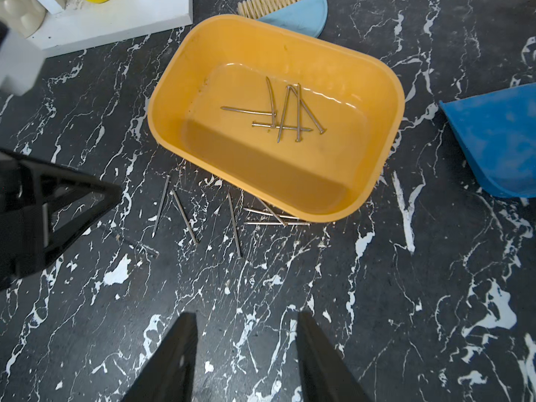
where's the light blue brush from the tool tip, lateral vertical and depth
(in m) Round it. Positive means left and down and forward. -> [-0.06, -0.13, 0.35]
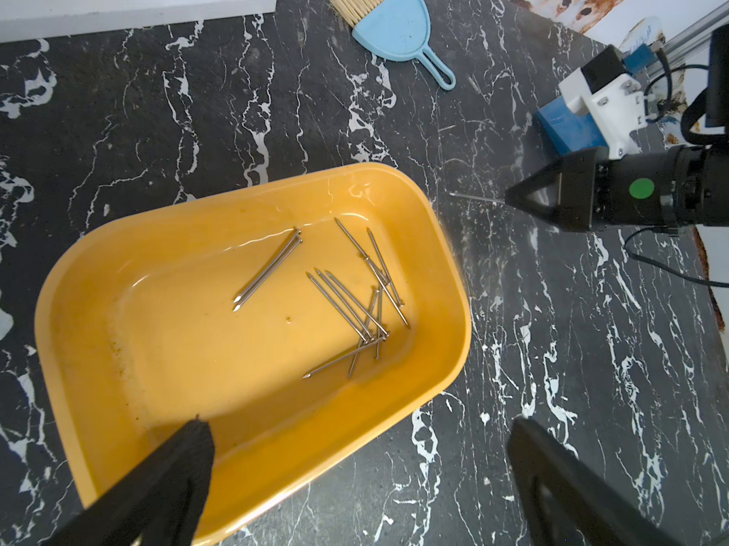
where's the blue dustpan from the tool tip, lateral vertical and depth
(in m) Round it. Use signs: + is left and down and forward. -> [-0.03, -0.14, 0.36]
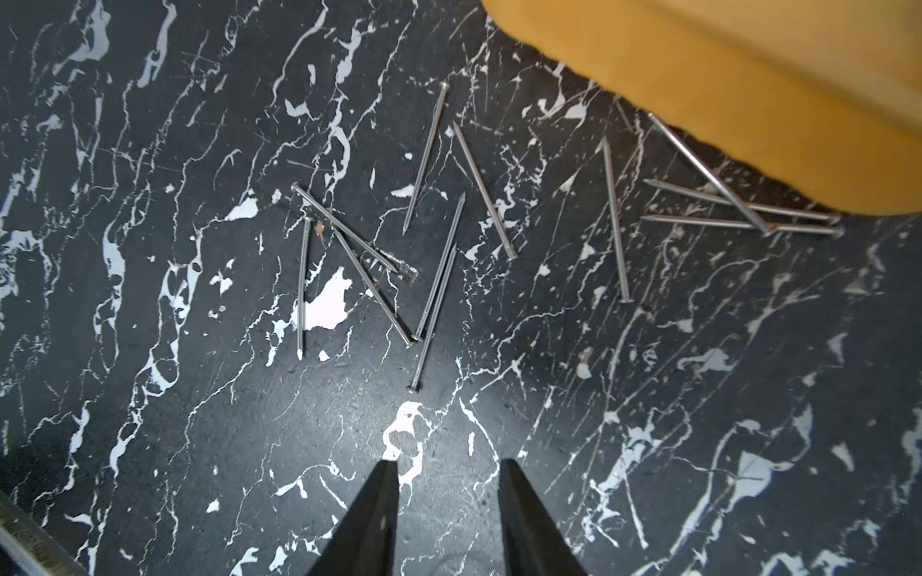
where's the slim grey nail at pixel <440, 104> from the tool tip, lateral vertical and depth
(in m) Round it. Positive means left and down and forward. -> [0.01, -0.09, 0.13]
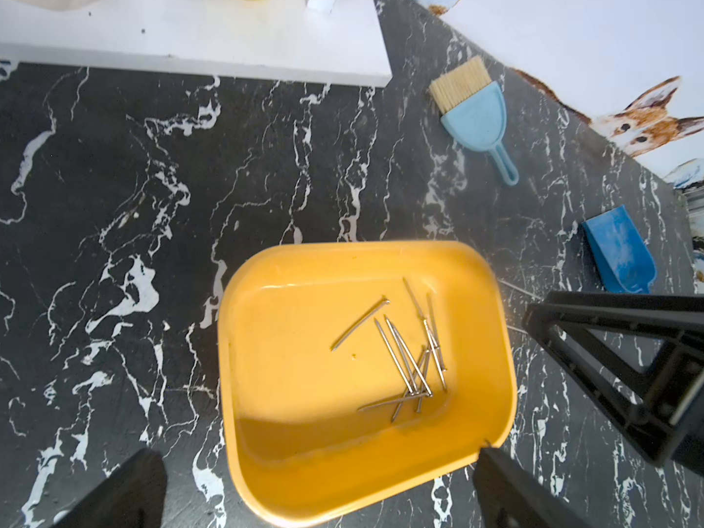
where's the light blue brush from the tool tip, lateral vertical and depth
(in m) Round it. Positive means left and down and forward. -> [-0.18, -0.09, 0.40]
